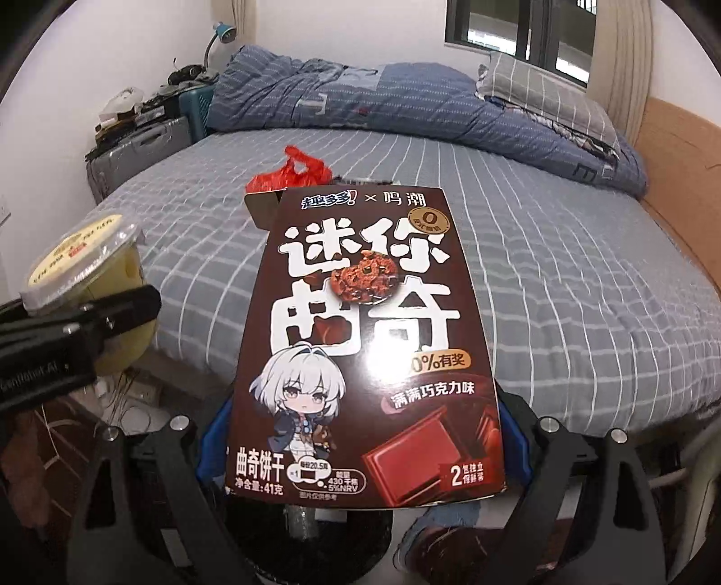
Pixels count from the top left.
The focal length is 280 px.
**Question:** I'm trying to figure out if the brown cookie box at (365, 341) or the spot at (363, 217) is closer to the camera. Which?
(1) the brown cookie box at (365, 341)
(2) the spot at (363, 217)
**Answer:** 1

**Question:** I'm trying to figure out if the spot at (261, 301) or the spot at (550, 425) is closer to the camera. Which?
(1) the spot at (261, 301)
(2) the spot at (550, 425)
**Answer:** 2

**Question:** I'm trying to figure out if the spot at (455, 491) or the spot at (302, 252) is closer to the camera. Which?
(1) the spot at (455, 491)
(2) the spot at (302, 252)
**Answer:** 1

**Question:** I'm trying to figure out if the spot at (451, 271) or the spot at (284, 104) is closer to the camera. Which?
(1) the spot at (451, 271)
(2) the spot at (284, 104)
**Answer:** 1

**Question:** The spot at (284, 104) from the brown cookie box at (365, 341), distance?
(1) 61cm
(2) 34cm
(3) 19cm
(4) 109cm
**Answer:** 4

